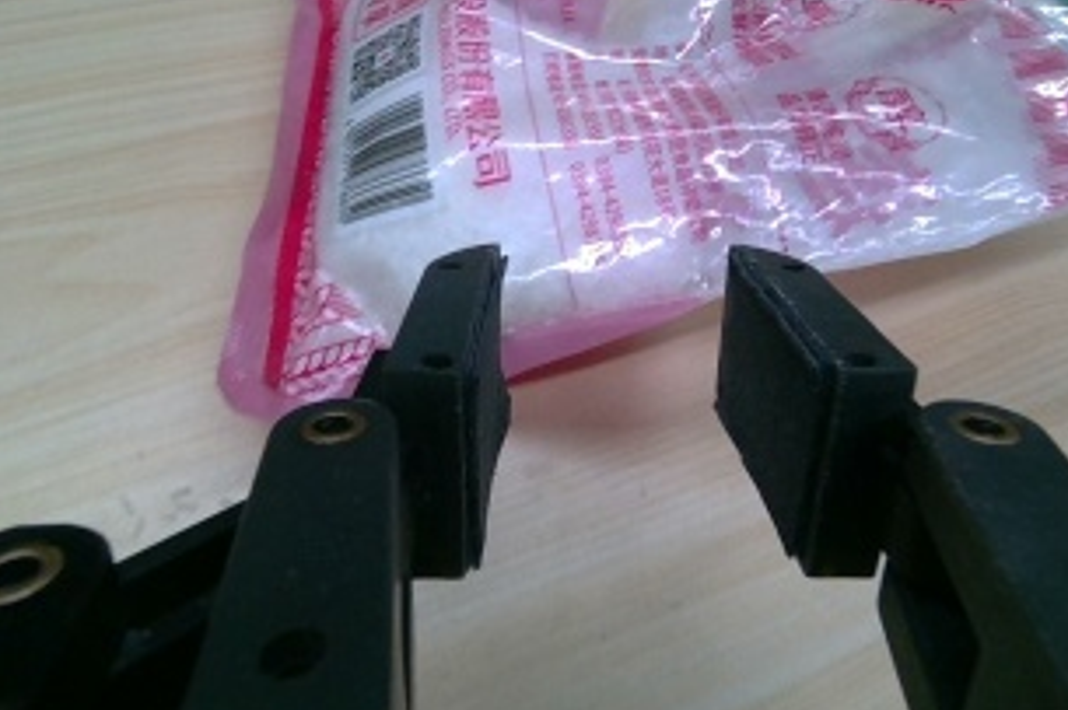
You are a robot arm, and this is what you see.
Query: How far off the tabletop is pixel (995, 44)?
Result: Its height is 5.1 centimeters.
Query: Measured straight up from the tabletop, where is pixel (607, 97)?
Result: Its height is 4.1 centimeters.
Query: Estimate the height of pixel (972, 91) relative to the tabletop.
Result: It's 5.1 centimeters up.
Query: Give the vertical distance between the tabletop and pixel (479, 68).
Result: Its height is 4.0 centimeters.
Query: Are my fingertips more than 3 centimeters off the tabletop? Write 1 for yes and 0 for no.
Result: 1
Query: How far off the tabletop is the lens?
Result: The camera is at 15.2 centimeters.
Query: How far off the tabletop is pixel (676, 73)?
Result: Its height is 4.0 centimeters.
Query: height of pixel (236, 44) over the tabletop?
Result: Its height is 0.0 centimeters.
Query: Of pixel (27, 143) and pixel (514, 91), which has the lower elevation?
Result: It's pixel (27, 143).
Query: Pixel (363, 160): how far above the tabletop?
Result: Its height is 2.9 centimeters.
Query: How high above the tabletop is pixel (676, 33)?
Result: It's 4.3 centimeters up.
